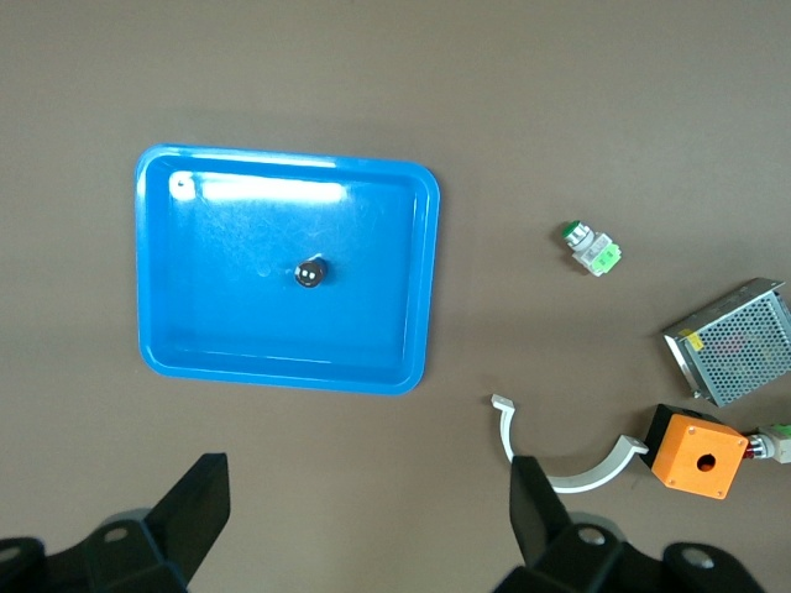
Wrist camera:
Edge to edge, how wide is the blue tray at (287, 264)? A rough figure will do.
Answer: Close to 13 inches.
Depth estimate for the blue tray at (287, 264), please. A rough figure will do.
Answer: 22 inches.
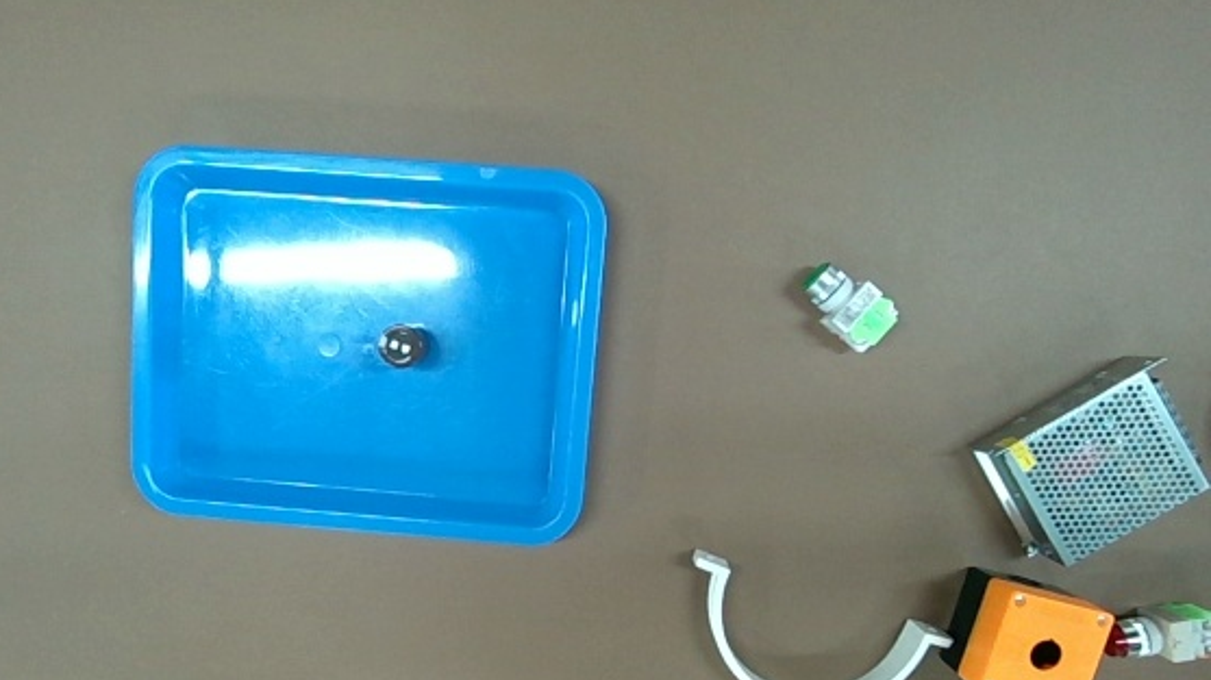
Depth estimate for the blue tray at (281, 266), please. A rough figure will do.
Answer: 24 inches.
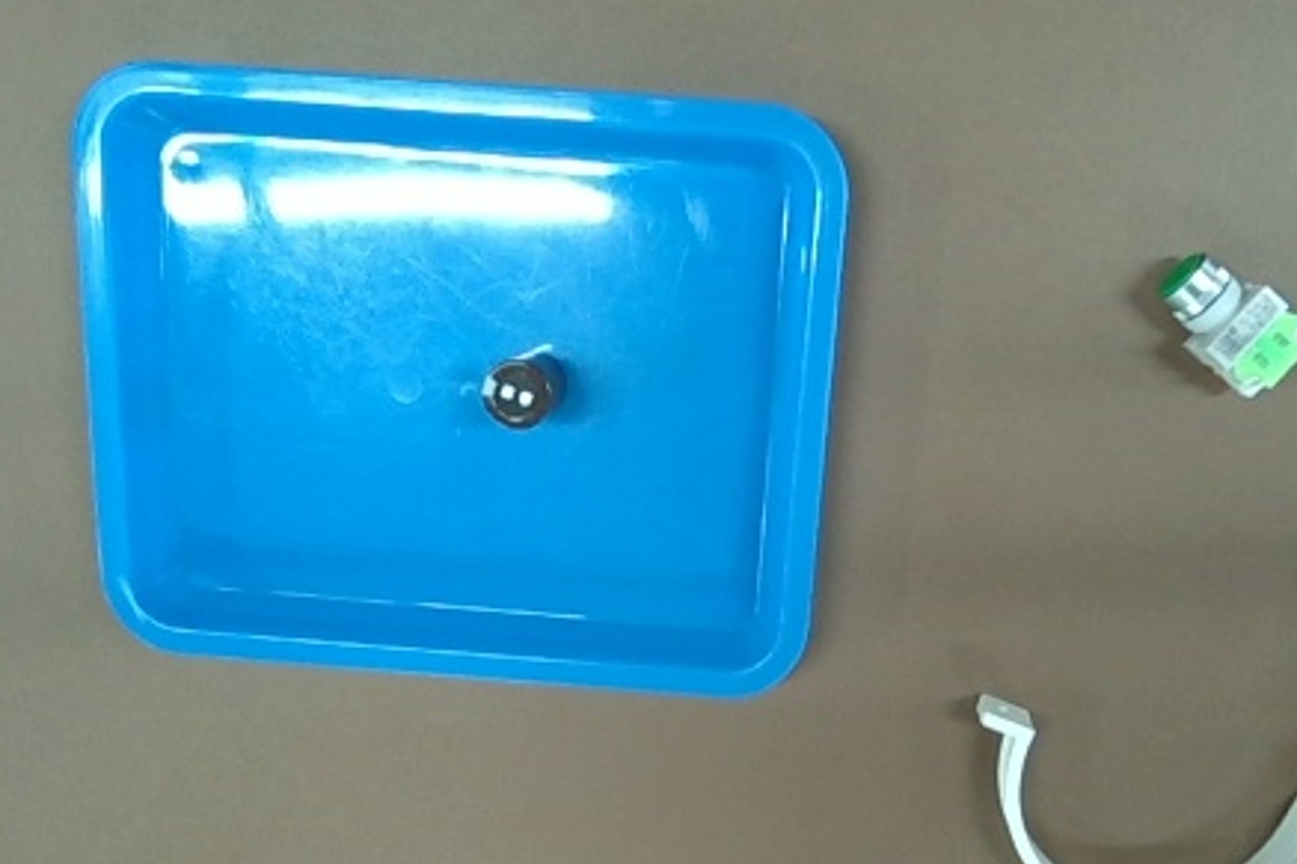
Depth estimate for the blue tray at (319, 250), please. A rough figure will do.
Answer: 21 inches.
